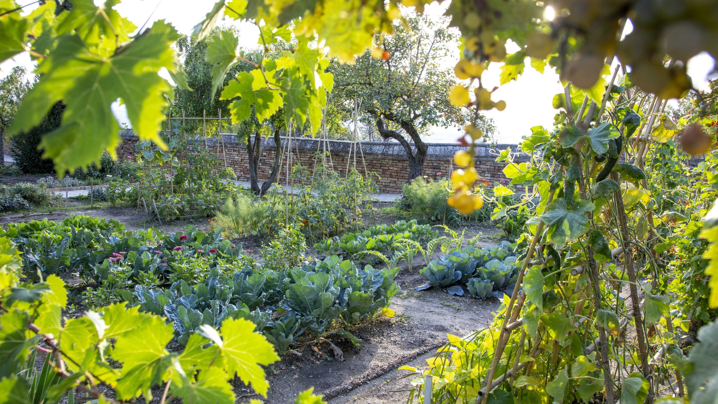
The range from the camera to the leafy green row at (276,294) is 4.2 m.
